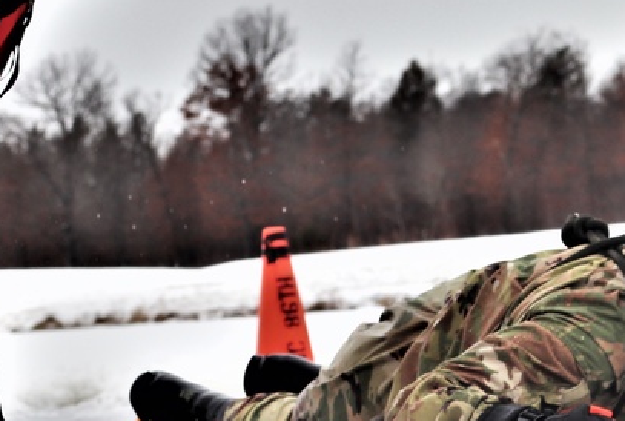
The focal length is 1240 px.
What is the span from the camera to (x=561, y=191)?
1543 cm

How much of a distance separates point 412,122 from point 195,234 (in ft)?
21.3

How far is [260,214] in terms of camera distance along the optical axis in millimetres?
9475

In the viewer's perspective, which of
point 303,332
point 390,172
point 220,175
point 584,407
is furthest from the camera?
point 390,172

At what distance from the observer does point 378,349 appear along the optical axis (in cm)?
284

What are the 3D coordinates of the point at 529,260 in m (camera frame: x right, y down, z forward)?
(0.49, 0.11, 2.80)

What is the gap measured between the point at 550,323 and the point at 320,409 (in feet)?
2.28

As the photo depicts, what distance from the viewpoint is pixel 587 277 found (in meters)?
2.52

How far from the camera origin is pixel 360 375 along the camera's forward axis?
9.34ft

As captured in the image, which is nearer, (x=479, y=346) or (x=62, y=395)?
(x=479, y=346)

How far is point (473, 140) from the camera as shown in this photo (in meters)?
14.7

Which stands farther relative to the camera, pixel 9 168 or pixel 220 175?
pixel 220 175

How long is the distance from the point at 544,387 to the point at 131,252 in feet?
13.8

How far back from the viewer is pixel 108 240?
6.13 metres

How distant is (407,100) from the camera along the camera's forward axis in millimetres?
14219

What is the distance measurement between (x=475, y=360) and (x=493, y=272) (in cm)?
48

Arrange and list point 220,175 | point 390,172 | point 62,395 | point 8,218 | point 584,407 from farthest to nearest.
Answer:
point 390,172 → point 220,175 → point 8,218 → point 62,395 → point 584,407

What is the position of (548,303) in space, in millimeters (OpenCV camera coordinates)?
(469, 184, 2439)

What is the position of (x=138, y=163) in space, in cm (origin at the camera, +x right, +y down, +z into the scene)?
(-105, -28, 752)

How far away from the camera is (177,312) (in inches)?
409

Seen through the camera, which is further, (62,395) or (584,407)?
(62,395)

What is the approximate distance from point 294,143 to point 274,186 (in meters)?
0.71

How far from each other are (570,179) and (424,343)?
42.5ft
